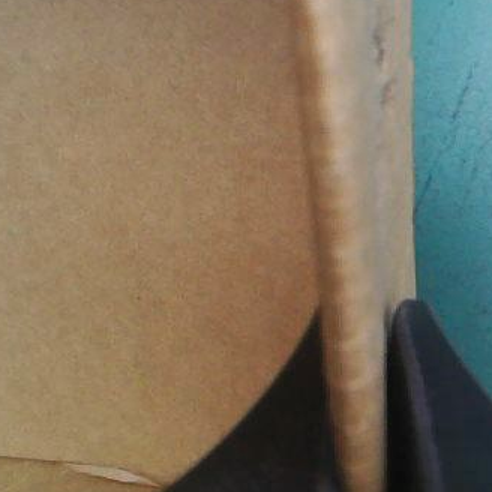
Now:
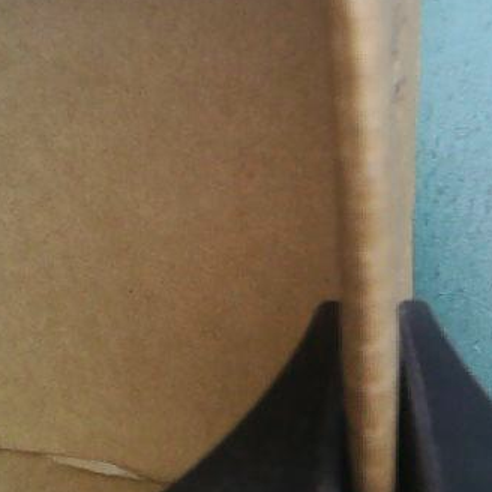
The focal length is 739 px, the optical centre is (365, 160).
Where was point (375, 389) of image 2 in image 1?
moved
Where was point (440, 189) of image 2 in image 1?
out of view
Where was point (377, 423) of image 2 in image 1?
moved
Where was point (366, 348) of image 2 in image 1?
moved
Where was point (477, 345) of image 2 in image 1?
out of view
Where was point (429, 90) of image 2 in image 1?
out of view
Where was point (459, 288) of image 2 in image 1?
out of view
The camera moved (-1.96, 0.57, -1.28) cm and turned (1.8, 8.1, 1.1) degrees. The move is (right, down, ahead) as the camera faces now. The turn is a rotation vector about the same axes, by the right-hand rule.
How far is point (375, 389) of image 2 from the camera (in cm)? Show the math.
In image 1: it moved, so can't triangulate
Estimated depth ≈ 9.4 cm
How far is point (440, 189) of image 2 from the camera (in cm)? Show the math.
In image 1: out of view, so can't triangulate
Estimated depth ≈ 36.2 cm
